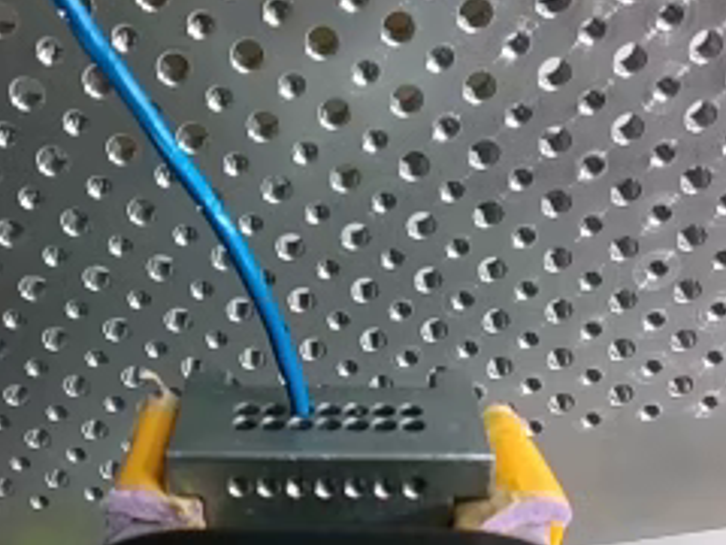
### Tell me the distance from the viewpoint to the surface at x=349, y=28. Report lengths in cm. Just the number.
23.0

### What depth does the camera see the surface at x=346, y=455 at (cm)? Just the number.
10.8

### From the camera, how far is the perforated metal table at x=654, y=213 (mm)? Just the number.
280

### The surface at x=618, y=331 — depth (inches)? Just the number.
11.9

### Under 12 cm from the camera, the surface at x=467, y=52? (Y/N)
N.

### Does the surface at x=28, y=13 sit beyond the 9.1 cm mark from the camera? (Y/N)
Y.

